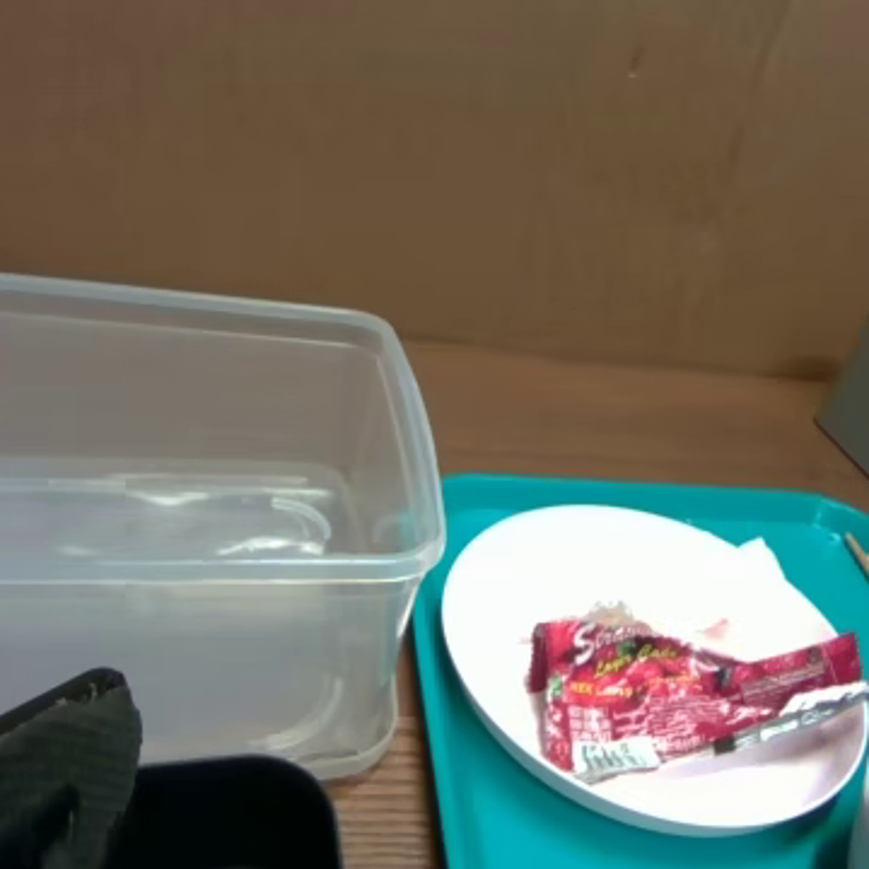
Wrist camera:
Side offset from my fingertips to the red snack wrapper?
0.056 m right
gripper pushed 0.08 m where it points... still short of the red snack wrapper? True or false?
true
